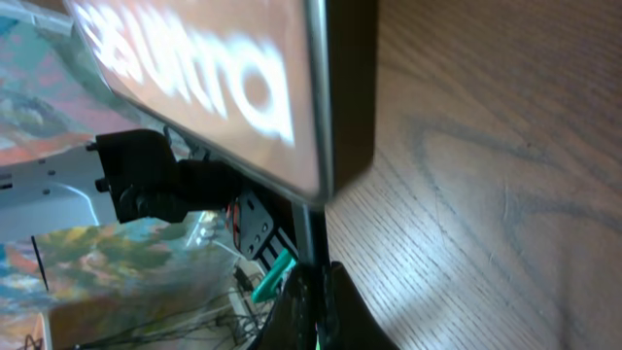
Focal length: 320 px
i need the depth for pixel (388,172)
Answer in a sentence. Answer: It's roughly 11.1 in from the lens.
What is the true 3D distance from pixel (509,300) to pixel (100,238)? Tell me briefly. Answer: Approximately 45.5 in.
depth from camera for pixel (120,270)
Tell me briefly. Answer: About 45.3 in from the camera.
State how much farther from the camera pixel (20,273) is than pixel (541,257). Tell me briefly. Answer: 28.7 in farther.
